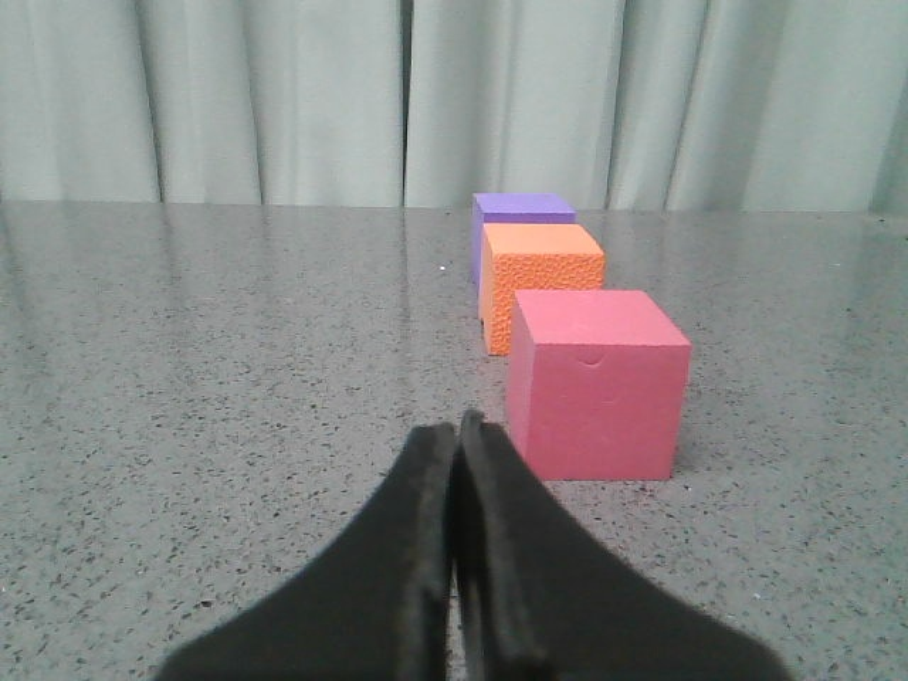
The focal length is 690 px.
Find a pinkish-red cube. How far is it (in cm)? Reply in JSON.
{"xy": [600, 361], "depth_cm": 26.0}
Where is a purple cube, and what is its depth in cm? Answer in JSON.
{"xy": [544, 209], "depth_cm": 46.0}
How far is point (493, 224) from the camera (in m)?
0.422
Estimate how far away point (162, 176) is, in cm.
69.6
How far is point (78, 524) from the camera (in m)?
0.246
